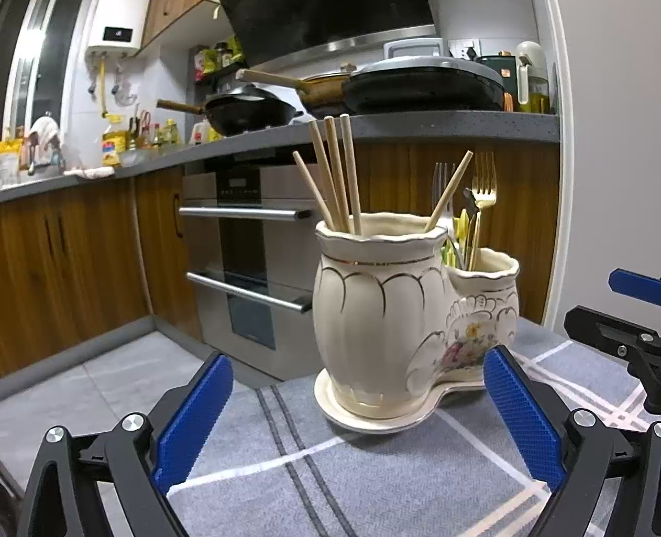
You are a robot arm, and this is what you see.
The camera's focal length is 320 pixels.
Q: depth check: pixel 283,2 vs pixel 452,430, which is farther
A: Pixel 283,2.
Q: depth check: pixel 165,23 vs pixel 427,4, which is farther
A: Pixel 165,23.
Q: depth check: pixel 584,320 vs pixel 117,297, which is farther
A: Pixel 117,297.
